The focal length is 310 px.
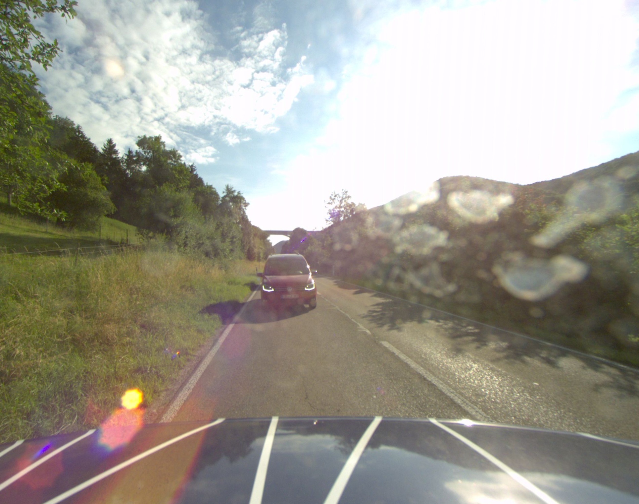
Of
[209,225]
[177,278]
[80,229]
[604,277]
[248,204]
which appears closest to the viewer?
[604,277]

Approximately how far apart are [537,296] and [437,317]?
4200mm

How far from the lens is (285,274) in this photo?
1177 cm

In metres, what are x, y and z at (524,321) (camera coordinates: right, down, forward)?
(6.09, 2.15, 10.22)

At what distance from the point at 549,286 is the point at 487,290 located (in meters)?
3.64

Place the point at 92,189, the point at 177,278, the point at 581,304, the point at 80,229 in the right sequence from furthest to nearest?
the point at 80,229, the point at 177,278, the point at 581,304, the point at 92,189

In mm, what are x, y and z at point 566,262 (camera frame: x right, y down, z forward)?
(7234, 356, 10328)

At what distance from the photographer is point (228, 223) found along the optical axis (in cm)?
3490

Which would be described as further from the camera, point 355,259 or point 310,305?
point 355,259

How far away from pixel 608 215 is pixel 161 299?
14.6 meters

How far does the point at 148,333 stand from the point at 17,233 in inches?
724

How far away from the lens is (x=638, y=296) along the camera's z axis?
351 inches

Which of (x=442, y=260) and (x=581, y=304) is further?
(x=442, y=260)

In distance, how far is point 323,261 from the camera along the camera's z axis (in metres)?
57.9

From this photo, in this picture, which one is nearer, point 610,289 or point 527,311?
point 610,289

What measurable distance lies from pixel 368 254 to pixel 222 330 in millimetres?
22558

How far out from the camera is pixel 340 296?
13.9 metres

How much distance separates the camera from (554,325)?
9.89 meters

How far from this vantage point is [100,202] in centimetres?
3295

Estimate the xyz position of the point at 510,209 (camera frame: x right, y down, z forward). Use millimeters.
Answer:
(7465, -1674, 13616)

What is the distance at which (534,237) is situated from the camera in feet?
36.2

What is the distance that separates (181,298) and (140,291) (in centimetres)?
145

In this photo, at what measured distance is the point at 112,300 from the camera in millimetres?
7012
